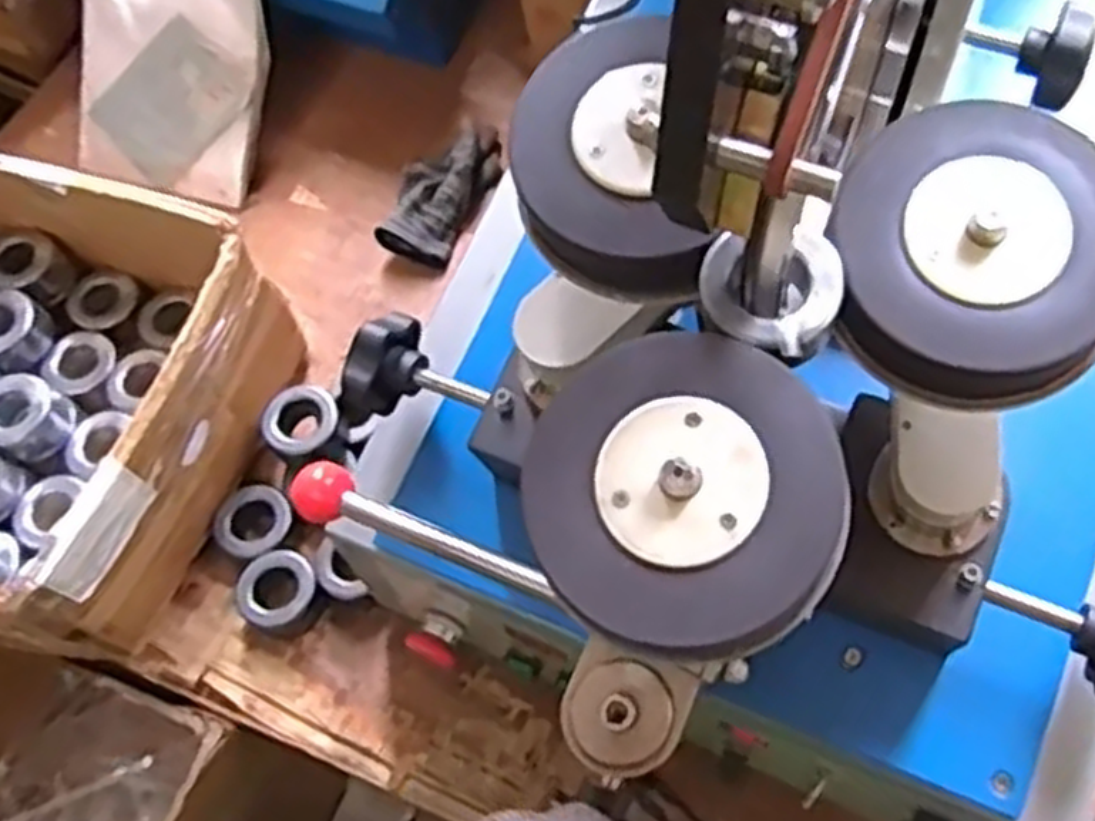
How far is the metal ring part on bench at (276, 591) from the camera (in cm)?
82.7
